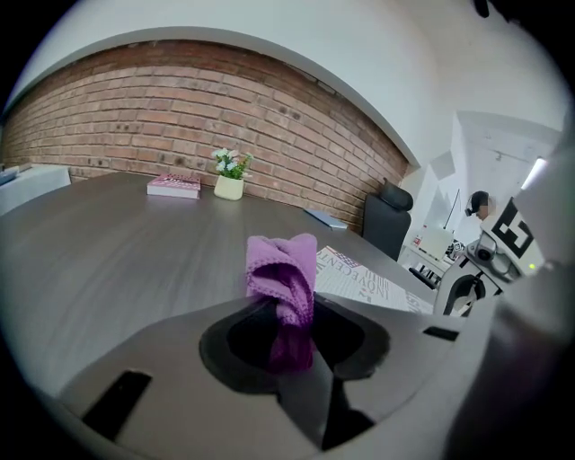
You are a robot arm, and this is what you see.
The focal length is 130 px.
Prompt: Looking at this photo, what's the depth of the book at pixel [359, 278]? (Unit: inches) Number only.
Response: 7.4

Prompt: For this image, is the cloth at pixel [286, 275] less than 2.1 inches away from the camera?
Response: No.

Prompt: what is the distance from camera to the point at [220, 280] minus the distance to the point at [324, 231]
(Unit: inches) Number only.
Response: -13.6

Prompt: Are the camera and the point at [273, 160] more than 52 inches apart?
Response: No.

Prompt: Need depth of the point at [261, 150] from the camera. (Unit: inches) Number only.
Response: 22.5

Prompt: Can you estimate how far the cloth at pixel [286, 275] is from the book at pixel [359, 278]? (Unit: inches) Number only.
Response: 6.2

